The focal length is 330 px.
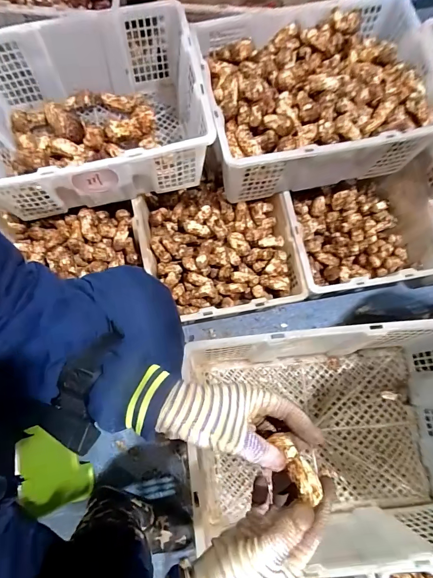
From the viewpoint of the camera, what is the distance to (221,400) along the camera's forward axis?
30.1 cm

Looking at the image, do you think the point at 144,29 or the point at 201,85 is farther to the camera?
the point at 144,29

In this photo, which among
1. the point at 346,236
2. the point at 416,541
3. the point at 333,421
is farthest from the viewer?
the point at 346,236

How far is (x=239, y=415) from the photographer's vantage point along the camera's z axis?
11.60 inches

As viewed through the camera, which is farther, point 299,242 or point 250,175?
point 299,242

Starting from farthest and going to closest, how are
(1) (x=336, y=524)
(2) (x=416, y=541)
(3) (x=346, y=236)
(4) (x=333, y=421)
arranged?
(3) (x=346, y=236) → (4) (x=333, y=421) → (1) (x=336, y=524) → (2) (x=416, y=541)

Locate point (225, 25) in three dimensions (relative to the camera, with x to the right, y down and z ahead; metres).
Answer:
(0.015, -0.565, 0.813)

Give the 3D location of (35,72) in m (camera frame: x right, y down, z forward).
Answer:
(-0.416, -0.480, 0.801)

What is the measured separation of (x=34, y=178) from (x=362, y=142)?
2.050ft

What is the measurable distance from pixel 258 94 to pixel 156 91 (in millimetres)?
328

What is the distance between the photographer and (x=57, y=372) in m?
0.29

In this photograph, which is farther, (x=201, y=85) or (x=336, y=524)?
(x=201, y=85)

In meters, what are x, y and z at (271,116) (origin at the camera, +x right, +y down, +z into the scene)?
(0.106, -0.331, 0.719)

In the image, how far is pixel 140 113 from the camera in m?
0.80

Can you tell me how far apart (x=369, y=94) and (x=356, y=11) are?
0.861 feet

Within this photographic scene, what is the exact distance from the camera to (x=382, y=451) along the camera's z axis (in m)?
0.65

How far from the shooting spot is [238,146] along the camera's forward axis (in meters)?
0.70

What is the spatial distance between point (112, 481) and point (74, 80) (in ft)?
3.17

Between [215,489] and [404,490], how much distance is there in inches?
14.46

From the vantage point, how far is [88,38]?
77.7 centimetres

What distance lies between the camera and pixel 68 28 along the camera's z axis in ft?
2.48

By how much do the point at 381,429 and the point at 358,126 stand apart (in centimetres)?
61.1

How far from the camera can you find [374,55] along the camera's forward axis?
80.0 centimetres
